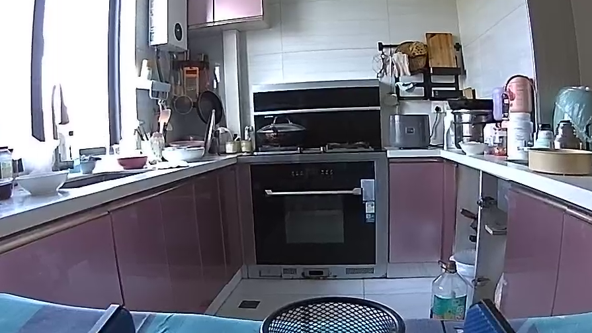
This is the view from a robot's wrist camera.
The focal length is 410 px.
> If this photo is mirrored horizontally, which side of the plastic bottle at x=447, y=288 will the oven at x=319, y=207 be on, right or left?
Right.
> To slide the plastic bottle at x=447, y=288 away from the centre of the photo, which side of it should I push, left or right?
Left.
